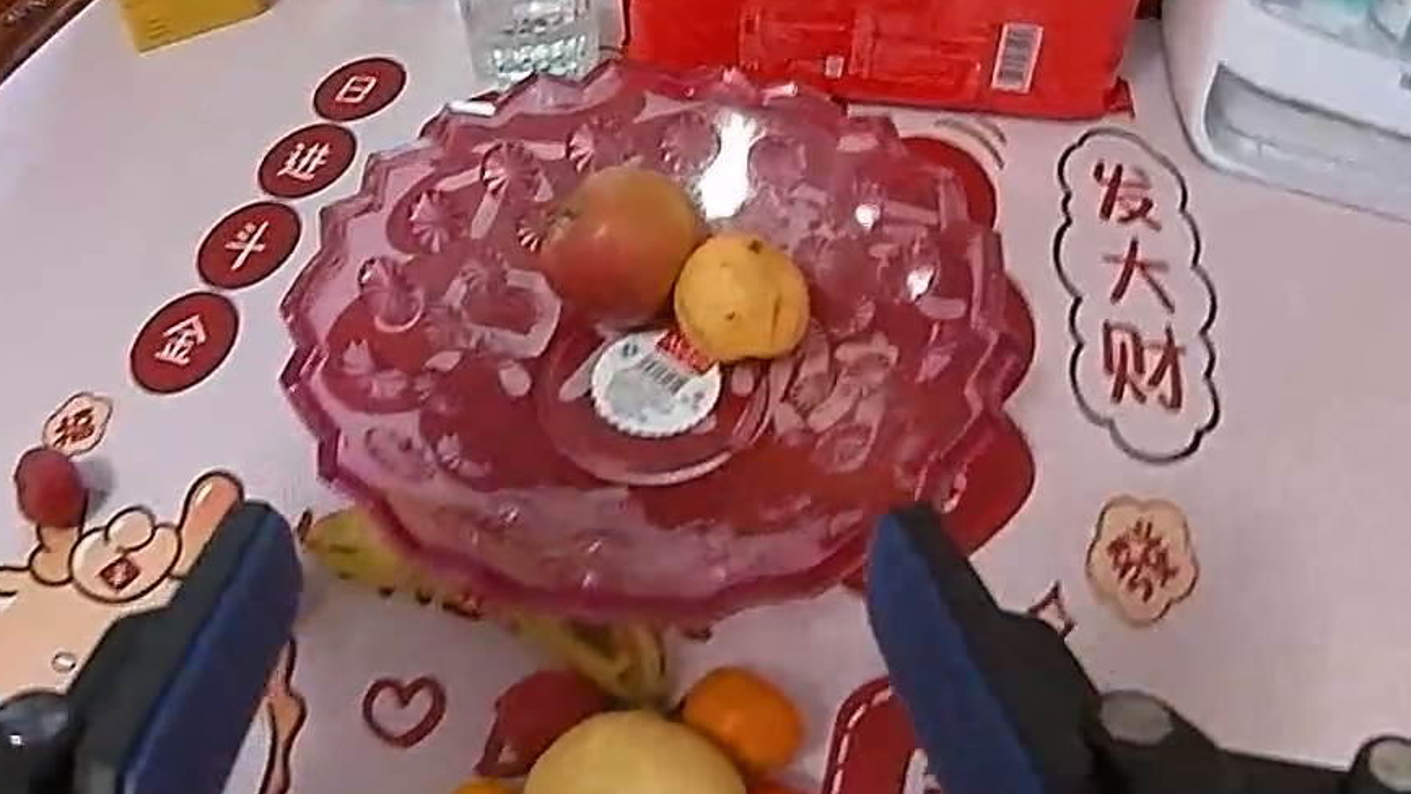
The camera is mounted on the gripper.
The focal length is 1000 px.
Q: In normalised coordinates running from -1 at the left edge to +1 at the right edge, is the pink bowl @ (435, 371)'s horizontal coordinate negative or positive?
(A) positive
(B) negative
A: (B) negative
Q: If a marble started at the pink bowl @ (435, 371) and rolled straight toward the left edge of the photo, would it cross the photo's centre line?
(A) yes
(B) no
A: (B) no
